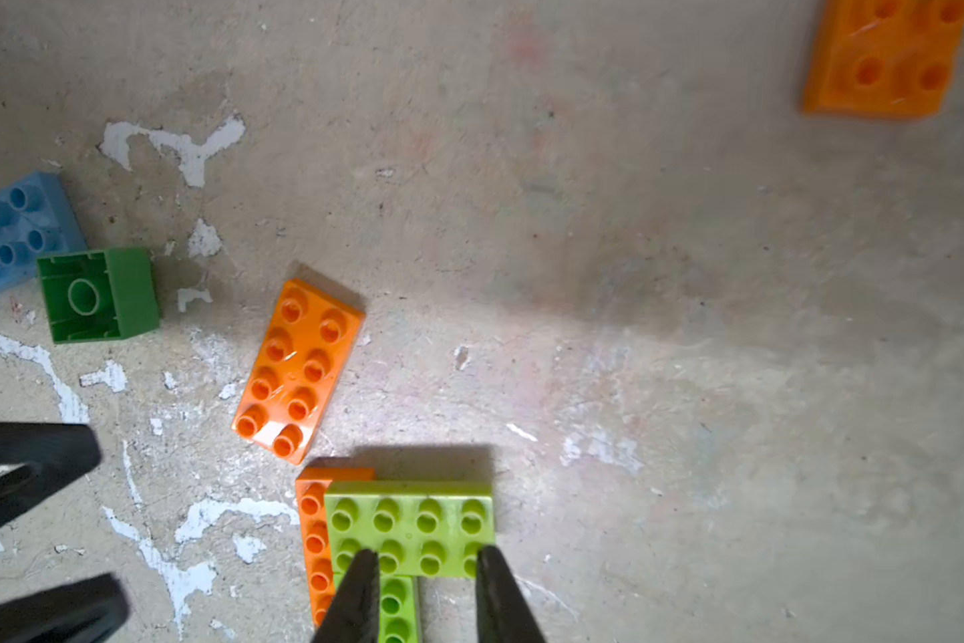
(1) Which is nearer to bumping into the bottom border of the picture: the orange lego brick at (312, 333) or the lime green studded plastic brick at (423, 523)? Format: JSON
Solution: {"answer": "the lime green studded plastic brick"}
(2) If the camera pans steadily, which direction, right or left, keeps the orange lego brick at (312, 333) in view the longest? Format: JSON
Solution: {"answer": "left"}
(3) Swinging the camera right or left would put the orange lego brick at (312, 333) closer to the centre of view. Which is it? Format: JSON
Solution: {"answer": "left"}
